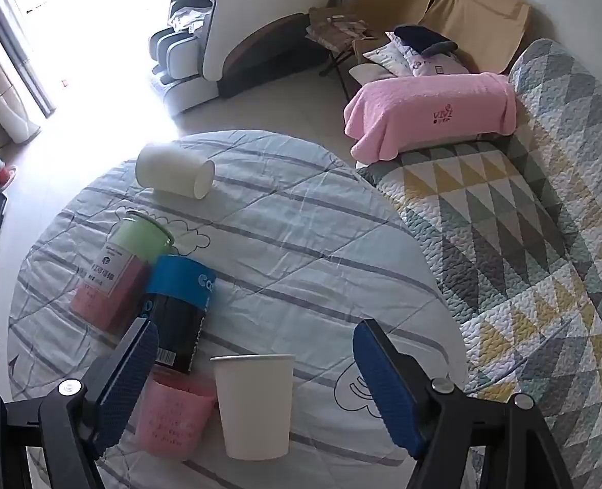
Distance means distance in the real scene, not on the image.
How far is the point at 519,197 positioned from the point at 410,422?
1054 millimetres

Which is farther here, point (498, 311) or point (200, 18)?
point (200, 18)

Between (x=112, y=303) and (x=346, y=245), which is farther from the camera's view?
(x=346, y=245)

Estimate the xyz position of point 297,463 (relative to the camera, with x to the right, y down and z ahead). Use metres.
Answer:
(0.004, 0.201, 0.241)

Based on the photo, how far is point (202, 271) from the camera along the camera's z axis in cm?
29.3

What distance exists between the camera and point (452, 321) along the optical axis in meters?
0.341

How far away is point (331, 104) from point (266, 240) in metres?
1.554

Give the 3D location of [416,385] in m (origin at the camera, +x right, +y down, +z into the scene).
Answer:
(0.035, 0.041, 0.082)

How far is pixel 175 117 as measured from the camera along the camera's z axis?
5.480 ft

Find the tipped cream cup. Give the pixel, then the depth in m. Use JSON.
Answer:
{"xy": [176, 170], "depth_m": 0.358}

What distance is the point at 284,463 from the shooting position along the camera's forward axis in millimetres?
241

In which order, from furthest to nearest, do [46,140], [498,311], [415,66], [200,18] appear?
[46,140]
[200,18]
[415,66]
[498,311]

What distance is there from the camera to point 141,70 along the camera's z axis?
206.6 cm

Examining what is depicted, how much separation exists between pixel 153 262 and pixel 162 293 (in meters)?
0.059

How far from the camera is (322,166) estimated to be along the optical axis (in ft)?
1.384

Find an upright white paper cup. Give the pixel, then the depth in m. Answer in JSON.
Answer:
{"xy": [253, 406], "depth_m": 0.221}

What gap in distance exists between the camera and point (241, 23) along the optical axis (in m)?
1.328

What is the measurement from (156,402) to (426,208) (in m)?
0.774

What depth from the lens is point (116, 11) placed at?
6.045ft
